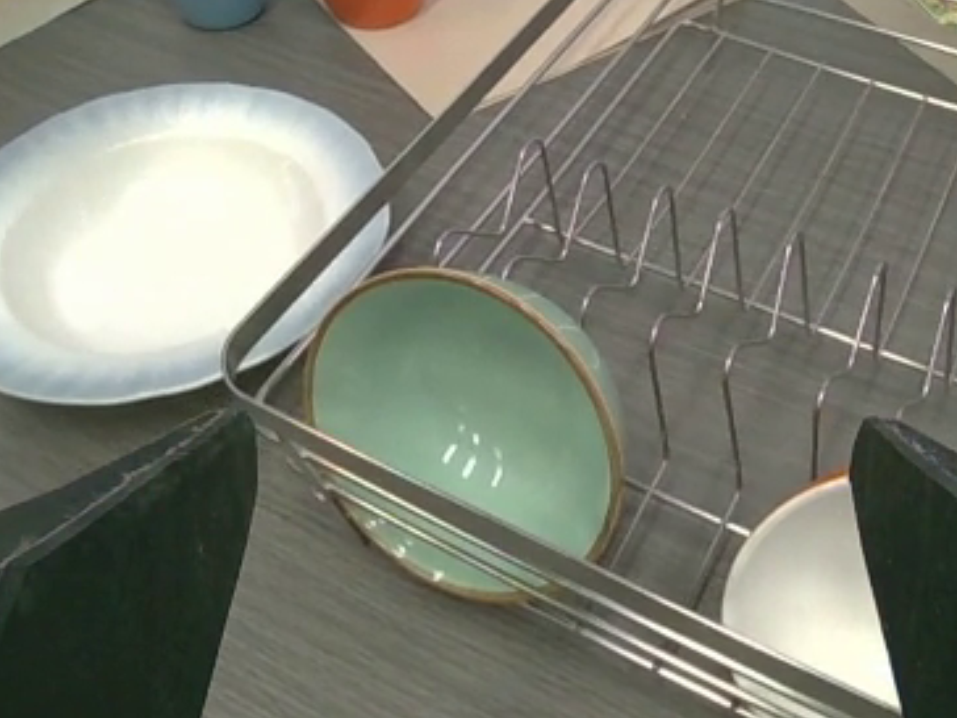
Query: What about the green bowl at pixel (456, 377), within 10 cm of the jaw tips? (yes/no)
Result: no
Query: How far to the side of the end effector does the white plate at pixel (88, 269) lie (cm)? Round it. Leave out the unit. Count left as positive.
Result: +23
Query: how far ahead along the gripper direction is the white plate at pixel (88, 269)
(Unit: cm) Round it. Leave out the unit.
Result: 25
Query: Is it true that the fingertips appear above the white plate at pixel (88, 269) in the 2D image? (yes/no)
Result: no
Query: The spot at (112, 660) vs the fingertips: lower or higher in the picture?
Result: lower
